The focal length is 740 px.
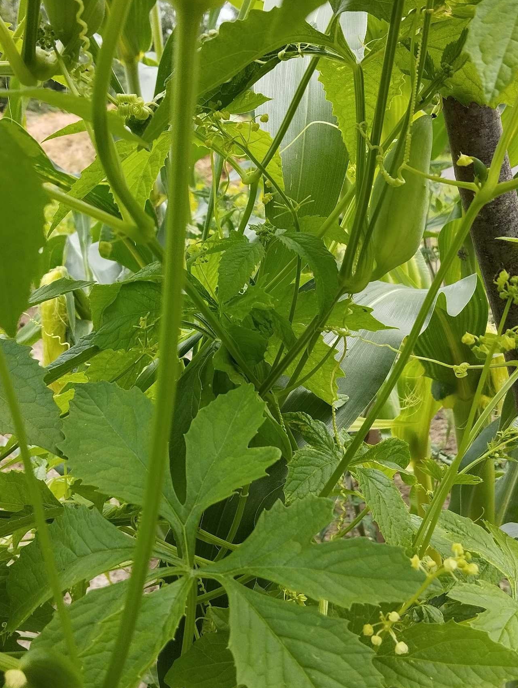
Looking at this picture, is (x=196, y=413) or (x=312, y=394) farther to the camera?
(x=312, y=394)

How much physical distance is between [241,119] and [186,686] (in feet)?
1.40

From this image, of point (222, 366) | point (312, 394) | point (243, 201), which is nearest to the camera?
point (222, 366)

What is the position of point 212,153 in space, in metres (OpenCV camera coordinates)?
(-0.03, -0.13, 0.51)

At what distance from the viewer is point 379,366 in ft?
1.92

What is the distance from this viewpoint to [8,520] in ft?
1.11

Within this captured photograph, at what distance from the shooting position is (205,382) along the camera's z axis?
40 centimetres

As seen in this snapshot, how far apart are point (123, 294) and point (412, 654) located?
0.19m

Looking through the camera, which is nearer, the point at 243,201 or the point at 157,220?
the point at 157,220

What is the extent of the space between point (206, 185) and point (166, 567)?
4.77 ft

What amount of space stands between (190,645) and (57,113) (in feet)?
12.5

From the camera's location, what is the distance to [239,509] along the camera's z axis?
357mm

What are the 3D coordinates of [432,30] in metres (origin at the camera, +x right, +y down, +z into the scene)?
(0.08, -0.14, 0.33)

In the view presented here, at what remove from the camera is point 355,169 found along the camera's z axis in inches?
14.7

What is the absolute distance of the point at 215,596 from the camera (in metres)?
0.35

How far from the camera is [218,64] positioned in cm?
28

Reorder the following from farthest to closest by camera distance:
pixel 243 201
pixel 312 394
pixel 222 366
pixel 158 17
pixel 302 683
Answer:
pixel 243 201
pixel 158 17
pixel 312 394
pixel 222 366
pixel 302 683

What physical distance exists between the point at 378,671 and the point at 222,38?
8.6 inches

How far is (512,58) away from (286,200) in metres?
0.19

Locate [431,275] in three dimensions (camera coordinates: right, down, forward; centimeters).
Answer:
(28, -11, 120)

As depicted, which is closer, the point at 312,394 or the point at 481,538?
the point at 481,538

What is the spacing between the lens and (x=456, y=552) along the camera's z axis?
304 mm

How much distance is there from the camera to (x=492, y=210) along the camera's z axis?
16.2 inches
